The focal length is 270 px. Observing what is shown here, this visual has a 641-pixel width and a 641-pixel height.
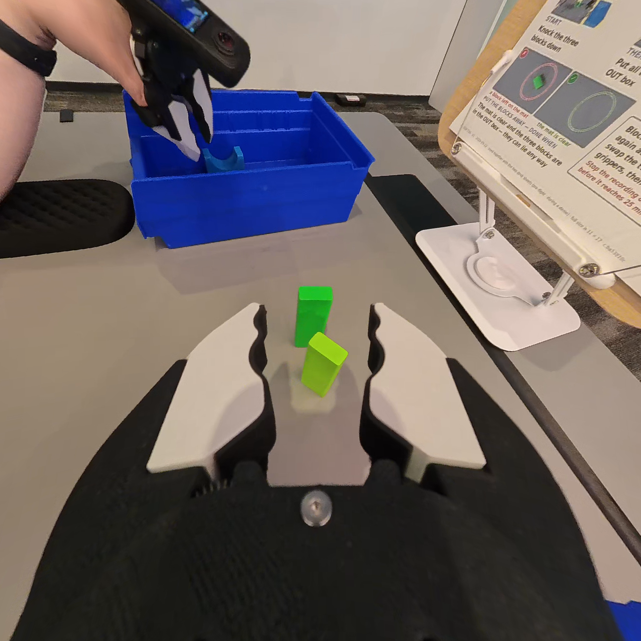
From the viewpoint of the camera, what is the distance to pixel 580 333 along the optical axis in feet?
1.217

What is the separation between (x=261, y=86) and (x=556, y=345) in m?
2.974

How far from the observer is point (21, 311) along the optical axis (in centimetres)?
28.2

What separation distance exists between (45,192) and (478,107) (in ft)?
1.789

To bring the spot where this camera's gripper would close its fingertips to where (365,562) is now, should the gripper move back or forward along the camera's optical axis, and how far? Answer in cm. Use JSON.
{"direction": "back", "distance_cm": 10.2}

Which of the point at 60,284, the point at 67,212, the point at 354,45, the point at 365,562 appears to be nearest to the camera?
the point at 365,562

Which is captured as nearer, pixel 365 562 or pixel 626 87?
pixel 365 562

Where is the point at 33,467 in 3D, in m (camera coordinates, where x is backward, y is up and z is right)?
(-0.214, -0.117, -0.229)

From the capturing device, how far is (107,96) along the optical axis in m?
2.017

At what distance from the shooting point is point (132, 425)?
6.9 cm

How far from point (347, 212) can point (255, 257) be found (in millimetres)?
160

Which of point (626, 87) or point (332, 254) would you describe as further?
point (332, 254)

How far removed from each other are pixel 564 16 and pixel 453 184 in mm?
2095

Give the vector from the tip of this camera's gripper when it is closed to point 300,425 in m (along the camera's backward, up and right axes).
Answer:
(-0.114, -0.107, -0.017)

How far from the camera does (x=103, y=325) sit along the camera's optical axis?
0.938 ft

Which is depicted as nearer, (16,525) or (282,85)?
(16,525)

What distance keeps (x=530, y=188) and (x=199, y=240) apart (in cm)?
37.9

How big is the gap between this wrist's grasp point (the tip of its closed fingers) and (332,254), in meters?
0.261

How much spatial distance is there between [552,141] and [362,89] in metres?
3.167

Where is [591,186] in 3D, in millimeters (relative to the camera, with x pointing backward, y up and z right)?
(-228, 114, 229)

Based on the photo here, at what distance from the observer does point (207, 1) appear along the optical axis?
185.8cm

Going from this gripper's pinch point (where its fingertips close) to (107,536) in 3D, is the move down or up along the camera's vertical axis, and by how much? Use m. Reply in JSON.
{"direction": "down", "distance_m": 0.046}

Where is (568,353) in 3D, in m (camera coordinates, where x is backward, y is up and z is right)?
(-0.350, -0.043, 0.323)

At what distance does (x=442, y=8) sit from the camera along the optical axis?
91.82 inches

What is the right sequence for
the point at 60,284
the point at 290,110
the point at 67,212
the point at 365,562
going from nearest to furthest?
the point at 365,562 < the point at 60,284 < the point at 67,212 < the point at 290,110

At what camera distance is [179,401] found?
0.076m

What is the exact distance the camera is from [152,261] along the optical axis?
1.115 ft
